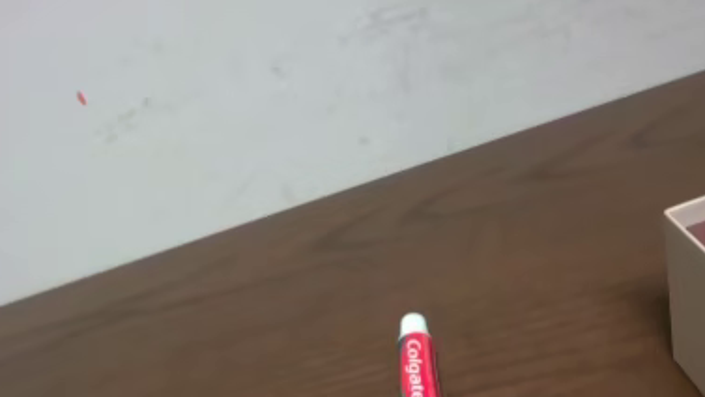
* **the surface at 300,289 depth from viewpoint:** 48.8 cm.
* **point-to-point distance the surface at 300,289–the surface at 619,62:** 38.6 cm.
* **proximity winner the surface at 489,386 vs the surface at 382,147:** The surface at 489,386.
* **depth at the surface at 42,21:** 55.2 cm.
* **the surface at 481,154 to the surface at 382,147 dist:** 9.9 cm.
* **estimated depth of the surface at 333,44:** 57.4 cm.
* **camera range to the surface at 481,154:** 59.9 cm.
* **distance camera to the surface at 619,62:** 59.8 cm.
